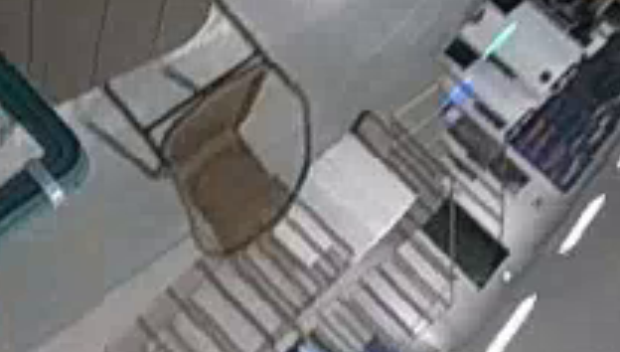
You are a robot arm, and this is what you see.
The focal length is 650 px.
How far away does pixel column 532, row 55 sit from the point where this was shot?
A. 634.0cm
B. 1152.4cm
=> A
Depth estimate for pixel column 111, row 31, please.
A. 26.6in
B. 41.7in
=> A
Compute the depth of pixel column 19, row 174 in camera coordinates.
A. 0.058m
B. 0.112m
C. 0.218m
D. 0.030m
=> C
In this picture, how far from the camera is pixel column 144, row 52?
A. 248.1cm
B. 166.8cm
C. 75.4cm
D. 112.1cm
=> C
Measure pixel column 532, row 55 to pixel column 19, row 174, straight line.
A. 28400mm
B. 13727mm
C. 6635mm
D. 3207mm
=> C
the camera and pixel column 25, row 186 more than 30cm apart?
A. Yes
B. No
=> B
